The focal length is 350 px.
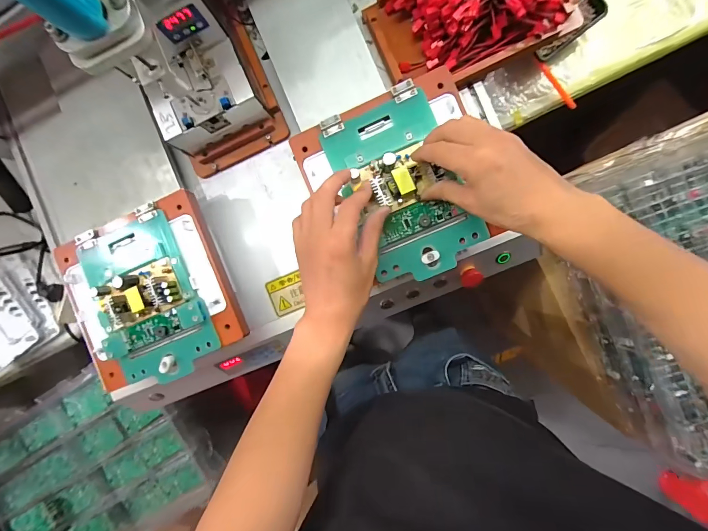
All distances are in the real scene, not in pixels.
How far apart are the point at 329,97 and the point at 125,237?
0.312 metres

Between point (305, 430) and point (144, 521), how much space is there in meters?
0.716

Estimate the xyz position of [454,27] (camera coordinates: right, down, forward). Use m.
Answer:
(0.112, -0.266, 0.387)

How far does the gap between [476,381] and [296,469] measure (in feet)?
1.025

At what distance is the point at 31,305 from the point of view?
2.148ft

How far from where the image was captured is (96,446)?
76.6 centimetres

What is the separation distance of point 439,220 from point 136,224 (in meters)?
0.369

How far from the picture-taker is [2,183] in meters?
0.576

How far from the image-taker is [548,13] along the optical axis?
0.397 meters

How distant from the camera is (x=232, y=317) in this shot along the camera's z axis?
423mm

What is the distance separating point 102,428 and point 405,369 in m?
0.679

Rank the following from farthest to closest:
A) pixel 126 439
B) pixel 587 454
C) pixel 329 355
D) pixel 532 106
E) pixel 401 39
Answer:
pixel 587 454 > pixel 126 439 > pixel 532 106 > pixel 401 39 > pixel 329 355

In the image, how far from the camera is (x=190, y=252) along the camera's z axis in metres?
0.425

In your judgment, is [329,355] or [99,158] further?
[99,158]

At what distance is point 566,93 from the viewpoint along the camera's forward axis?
0.550 metres

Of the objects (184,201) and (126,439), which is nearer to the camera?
(184,201)

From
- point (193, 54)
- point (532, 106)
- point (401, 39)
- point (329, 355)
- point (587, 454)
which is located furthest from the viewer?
point (587, 454)

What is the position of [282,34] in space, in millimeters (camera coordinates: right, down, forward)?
(-91, -296, 444)

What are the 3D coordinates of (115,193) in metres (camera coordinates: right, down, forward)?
(-0.335, -0.102, 0.488)

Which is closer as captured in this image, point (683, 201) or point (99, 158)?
point (683, 201)

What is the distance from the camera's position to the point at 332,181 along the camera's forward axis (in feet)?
1.133

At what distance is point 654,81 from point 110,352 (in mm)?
1448

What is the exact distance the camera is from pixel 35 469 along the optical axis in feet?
2.535
